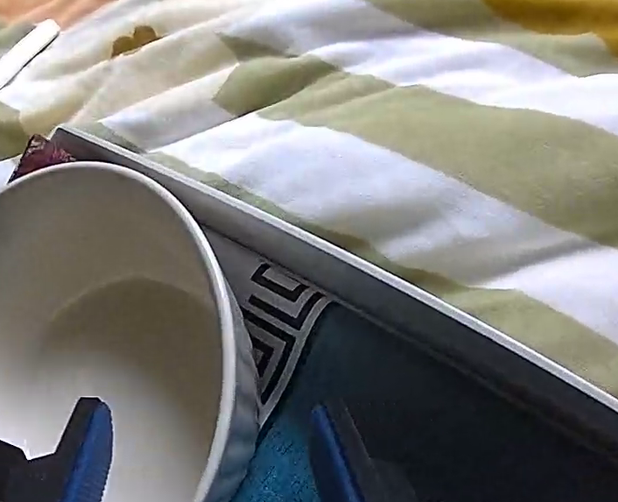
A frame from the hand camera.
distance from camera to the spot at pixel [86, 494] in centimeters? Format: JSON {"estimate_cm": 8.6}
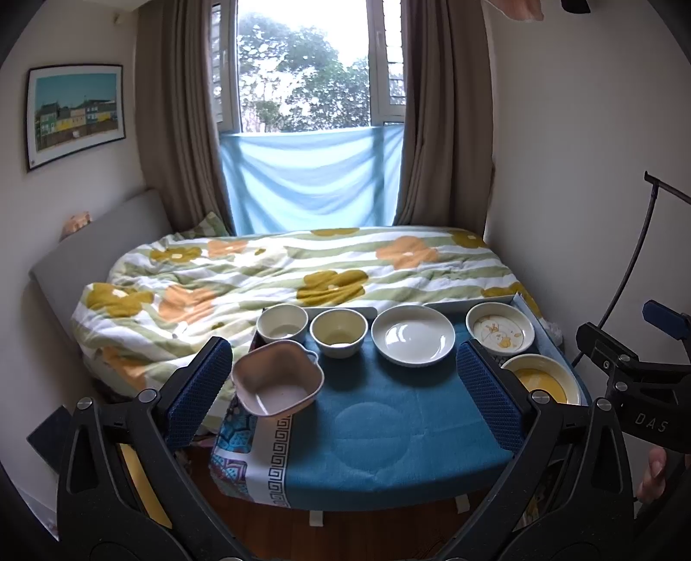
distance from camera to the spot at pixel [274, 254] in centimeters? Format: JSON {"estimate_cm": 122.5}
